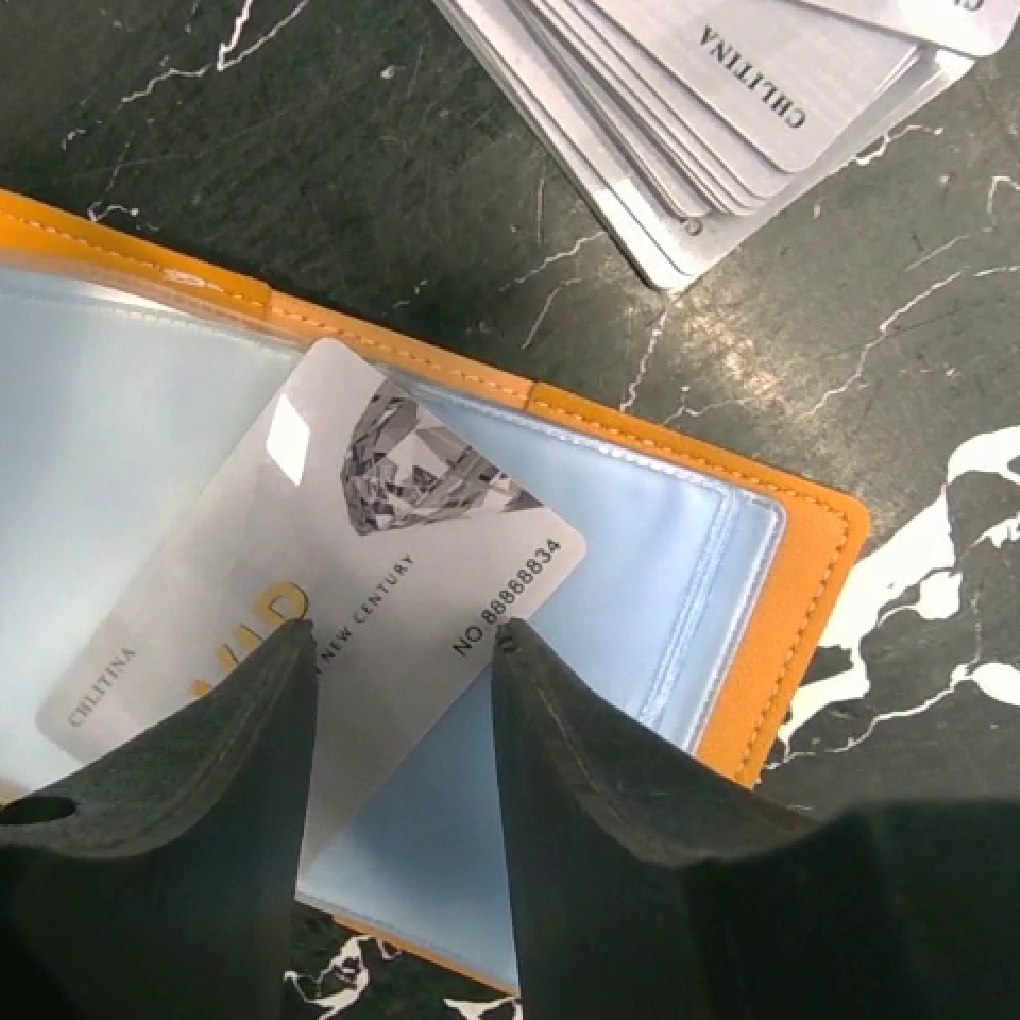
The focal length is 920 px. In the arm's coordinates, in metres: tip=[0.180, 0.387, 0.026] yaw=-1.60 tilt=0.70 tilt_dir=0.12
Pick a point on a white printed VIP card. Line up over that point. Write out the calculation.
White printed VIP card: pixel (358, 530)
Where the gripper would land: (402, 635)
Gap right in the image ≈ -0.007 m
Gap up in the image ≈ 0.017 m
Image right, in the arm's axes = (cos(yaw), sin(yaw)) = (cos(-1.60), sin(-1.60)) = (-0.029, -1.000)
Image up, in the arm's axes = (-sin(yaw), cos(yaw)) = (1.000, -0.029)
Move = gap right × image right + gap up × image up = -0.007 × (-0.029, -1.000) + 0.017 × (1.000, -0.029) = (0.017, 0.007) m
Goal = tip + move = (0.180, 0.387) + (0.017, 0.007) = (0.197, 0.394) m
Length of the move = √(0.017² + 0.007²) = 0.018 m
Lined up before moving (within 0.02 m)? 0.018 < 0.02, so yes
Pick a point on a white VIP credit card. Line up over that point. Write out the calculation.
White VIP credit card: pixel (785, 64)
Where the gripper would land: (402, 635)
Gap right in the image ≈ 0.052 m
Gap up in the image ≈ 0.082 m
Image right, in the arm's axes = (cos(yaw), sin(yaw)) = (cos(-1.60), sin(-1.60)) = (-0.029, -1.000)
Image up, in the arm's axes = (-sin(yaw), cos(yaw)) = (1.000, -0.029)
Move = gap right × image right + gap up × image up = 0.052 × (-0.029, -1.000) + 0.082 × (1.000, -0.029) = (0.080, -0.054) m
Goal = tip + move = (0.180, 0.387) + (0.080, -0.054) = (0.260, 0.333) m
Length of the move = √(0.080² + (-0.054)²) = 0.097 m
Lined up before moving (within 0.02 m)? 0.097 ≥ 0.02, so no
